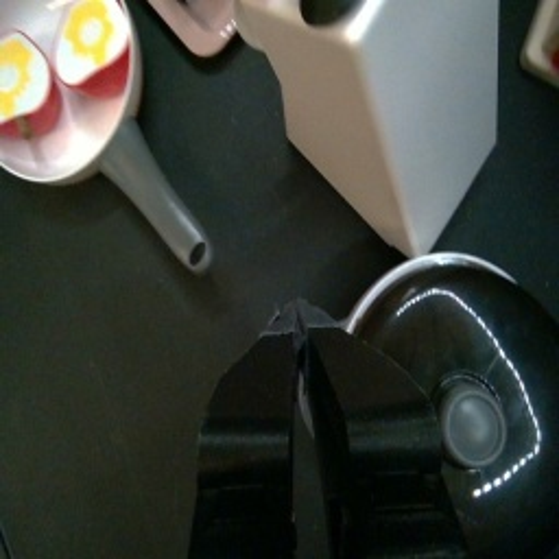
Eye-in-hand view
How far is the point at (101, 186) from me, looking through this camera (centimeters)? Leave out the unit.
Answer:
26.0
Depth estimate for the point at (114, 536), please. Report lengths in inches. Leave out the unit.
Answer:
9.7
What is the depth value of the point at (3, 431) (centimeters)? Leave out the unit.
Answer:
25.8
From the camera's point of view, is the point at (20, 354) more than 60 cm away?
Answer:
no
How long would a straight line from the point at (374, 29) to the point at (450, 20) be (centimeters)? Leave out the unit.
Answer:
4.8
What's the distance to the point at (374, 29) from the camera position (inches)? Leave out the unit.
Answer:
4.7
